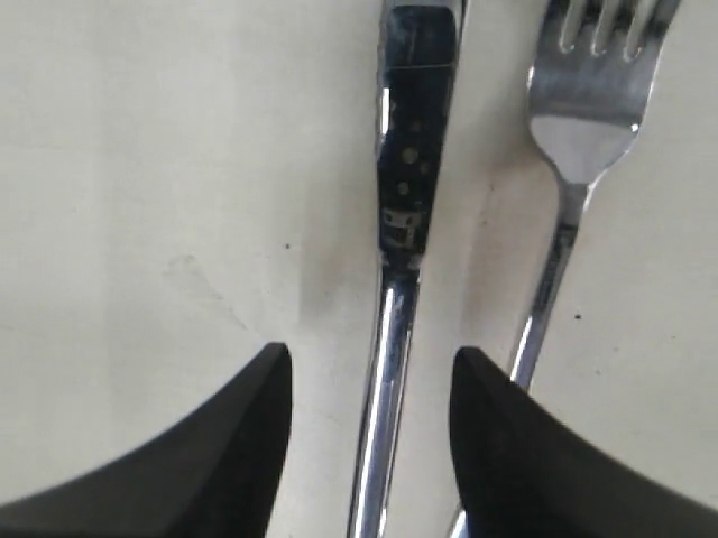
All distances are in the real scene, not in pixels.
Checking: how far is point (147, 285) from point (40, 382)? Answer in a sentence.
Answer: They're about 1.8 inches apart.
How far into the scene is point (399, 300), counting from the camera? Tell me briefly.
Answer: Somewhere near 5.4 inches.
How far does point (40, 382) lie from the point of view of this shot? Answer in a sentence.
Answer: Its depth is about 6.1 inches.
